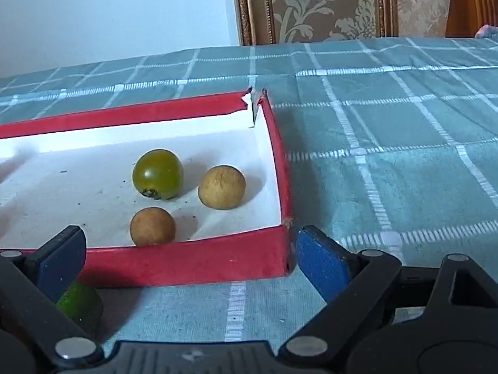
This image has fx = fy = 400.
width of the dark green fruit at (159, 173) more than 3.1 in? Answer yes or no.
No.

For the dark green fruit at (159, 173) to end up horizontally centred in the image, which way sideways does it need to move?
right

